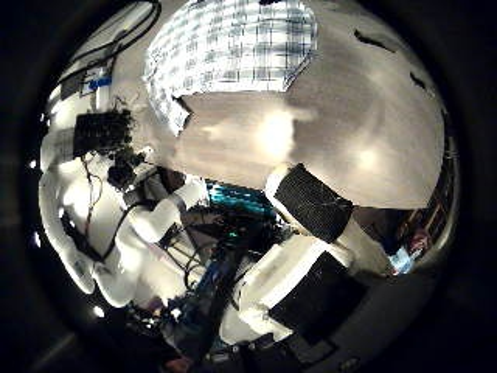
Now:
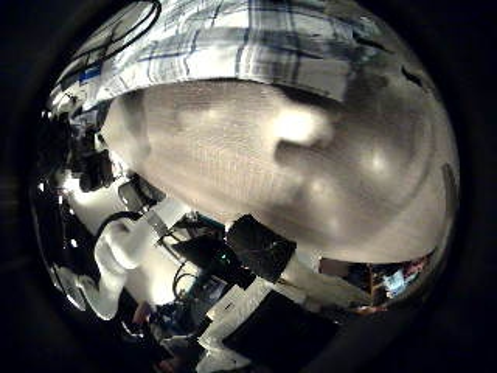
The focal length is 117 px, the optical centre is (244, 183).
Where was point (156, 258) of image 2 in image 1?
[158, 270]
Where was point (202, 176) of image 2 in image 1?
[226, 149]
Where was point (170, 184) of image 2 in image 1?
[197, 163]
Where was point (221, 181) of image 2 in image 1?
[238, 150]
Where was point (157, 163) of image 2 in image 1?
[188, 149]
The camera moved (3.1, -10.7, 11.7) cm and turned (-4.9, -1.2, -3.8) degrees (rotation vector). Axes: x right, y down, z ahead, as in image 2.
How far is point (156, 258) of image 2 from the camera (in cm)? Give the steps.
In image 1: (158, 270)
Lens distortion: too large to triangulate
Depth by eye ≈ 318.0 cm
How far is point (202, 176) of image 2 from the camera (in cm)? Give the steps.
In image 1: (226, 149)
Lens distortion: small
Corrected for the turn = (226, 149) rotated by (4.9, 1.2, 3.8) degrees = (231, 137)
Parallax in y = 137 - 176 = -39 px
Pixels from centre = 137 - 183 = -46 px
Depth = (focal length · move down - pixels from centre · move ahead) / parallax = (117 · (-10.7) - (-46) · 11.7) / (-39) = (-1251.9 - (-538.2)) / (-39) = -713.7 / (-39) = 18.3 cm
